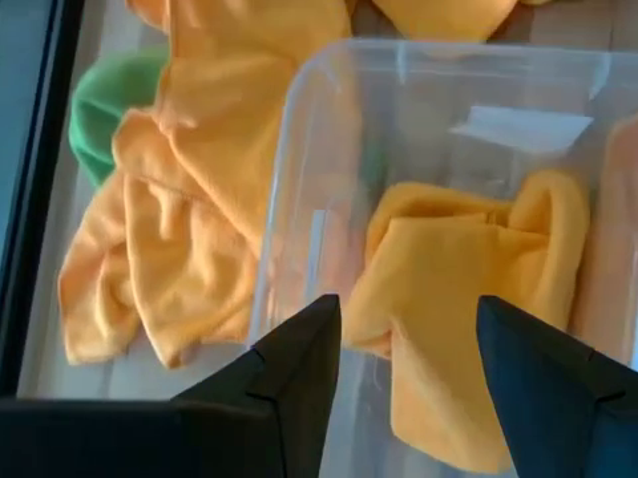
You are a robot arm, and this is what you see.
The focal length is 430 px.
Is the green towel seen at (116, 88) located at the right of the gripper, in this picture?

no

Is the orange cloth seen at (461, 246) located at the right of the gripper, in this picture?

yes

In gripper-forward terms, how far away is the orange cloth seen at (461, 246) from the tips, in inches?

5.8 in.

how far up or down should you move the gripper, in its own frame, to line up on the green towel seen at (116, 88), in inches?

In the gripper's own frame, the vertical correction needed to align with the green towel seen at (116, 88) is 2.2 in up.

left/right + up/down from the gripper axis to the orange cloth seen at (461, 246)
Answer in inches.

The gripper should go 1.6 in right and 1.4 in down.

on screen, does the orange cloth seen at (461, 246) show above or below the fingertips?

The orange cloth seen at (461, 246) appears above the fingertips in the photo.

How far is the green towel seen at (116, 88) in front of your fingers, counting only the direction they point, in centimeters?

Roughly 24.5 cm ahead of the tips.

